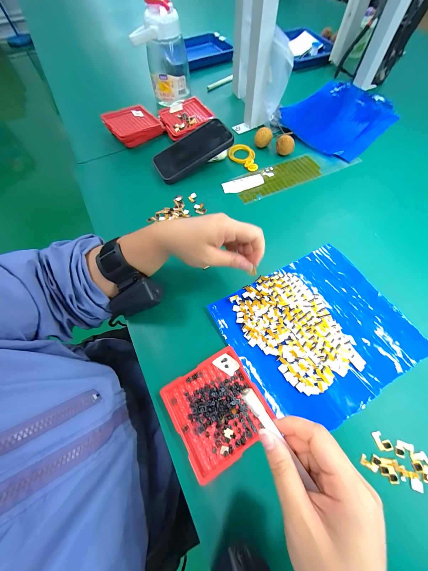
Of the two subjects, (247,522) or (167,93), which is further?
(167,93)

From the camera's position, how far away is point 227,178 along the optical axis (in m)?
0.423

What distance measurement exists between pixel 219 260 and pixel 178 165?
268 millimetres

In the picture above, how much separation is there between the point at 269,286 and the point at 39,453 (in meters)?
0.298

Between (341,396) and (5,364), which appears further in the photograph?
(341,396)

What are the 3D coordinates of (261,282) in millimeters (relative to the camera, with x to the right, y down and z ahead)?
(71, -4, 311)

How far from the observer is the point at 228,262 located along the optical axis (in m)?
0.244

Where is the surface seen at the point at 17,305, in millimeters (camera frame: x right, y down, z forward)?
(-209, 21, 222)

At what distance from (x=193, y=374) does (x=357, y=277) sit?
10.85 inches

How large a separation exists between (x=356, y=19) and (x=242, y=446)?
0.948 meters

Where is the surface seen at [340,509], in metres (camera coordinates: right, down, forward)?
(0.079, 0.140, 0.131)

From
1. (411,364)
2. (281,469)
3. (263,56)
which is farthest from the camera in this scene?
(263,56)

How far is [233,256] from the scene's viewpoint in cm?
24.4

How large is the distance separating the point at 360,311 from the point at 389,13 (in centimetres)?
62.2

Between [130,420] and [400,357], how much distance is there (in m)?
0.354

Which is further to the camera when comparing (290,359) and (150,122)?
(150,122)

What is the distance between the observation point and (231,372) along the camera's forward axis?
25.8 centimetres

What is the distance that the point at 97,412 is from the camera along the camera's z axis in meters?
0.217

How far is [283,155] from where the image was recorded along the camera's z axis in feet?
1.458

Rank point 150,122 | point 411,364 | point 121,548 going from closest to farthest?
point 121,548 → point 411,364 → point 150,122

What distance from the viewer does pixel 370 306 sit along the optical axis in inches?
11.57

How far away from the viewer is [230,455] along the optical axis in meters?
0.219

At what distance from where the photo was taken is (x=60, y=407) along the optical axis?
0.636 feet
